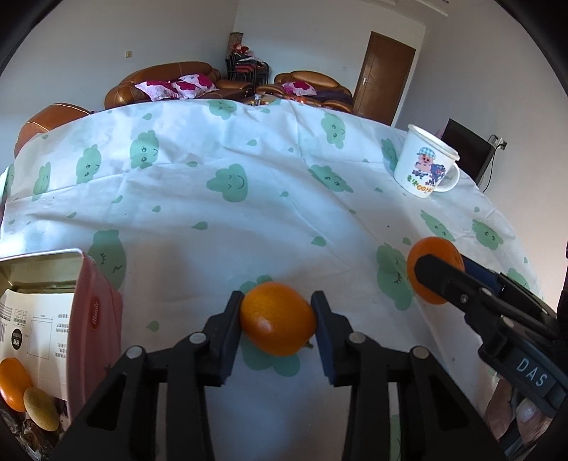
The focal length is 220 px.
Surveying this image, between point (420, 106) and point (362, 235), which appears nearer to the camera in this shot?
point (362, 235)

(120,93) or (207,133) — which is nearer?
(207,133)

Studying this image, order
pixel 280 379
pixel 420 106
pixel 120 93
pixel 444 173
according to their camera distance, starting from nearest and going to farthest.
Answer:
pixel 280 379
pixel 444 173
pixel 120 93
pixel 420 106

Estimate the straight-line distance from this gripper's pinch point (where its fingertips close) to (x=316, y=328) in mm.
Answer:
38

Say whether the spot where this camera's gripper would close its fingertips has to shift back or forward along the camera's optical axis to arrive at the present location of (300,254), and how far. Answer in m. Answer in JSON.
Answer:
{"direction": "forward", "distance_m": 0.040}

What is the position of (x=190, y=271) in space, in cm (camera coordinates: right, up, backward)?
(-6.1, -2.0, -14.2)

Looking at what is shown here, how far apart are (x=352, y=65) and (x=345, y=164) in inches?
163.60

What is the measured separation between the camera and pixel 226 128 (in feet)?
0.848

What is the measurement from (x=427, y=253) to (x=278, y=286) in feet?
0.312

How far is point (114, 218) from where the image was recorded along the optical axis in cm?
16.1

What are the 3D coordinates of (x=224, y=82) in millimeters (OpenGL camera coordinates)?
(-829, 2483, -2604)

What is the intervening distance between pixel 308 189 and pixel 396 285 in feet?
0.423

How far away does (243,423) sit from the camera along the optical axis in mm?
84

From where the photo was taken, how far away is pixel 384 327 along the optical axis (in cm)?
13.5

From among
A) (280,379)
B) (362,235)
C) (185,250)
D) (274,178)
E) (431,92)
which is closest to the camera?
(280,379)

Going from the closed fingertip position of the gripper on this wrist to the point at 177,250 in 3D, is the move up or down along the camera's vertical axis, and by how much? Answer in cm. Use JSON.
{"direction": "up", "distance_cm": 2.9}

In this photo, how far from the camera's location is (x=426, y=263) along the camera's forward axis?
103mm

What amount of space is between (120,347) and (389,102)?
4605 mm

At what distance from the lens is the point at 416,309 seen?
0.144m

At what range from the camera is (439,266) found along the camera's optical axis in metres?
0.096

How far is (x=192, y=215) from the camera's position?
180 mm

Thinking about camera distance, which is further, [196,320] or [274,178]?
[274,178]

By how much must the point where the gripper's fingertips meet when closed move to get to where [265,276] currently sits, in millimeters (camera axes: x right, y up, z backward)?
(-8, 11, -20)

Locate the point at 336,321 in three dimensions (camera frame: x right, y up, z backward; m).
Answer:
(0.026, -0.035, -0.090)

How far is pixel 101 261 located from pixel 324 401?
0.602ft

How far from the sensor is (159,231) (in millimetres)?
160

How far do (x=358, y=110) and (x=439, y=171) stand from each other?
4143 mm
